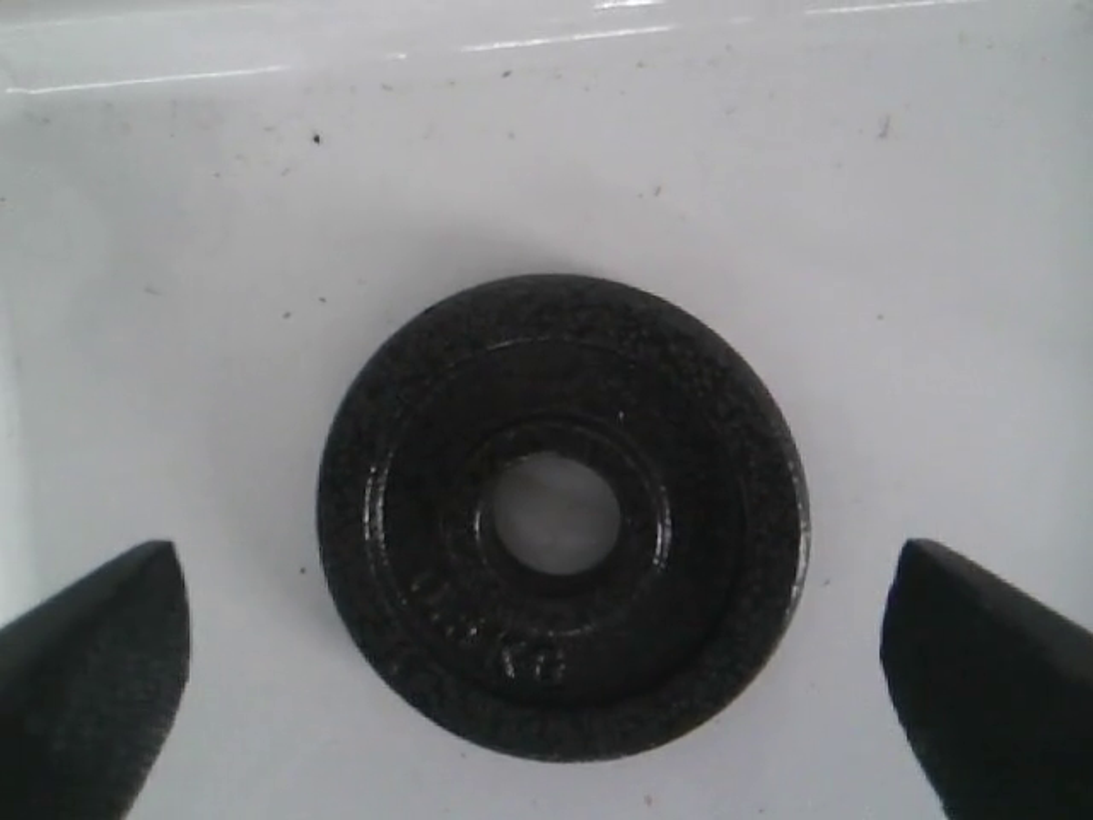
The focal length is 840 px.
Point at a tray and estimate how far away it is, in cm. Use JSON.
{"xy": [854, 171], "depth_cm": 15.8}
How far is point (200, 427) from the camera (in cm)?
18.0
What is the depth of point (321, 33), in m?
0.16
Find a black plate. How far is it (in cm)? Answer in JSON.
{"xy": [562, 515], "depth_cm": 17.0}
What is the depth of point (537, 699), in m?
0.16
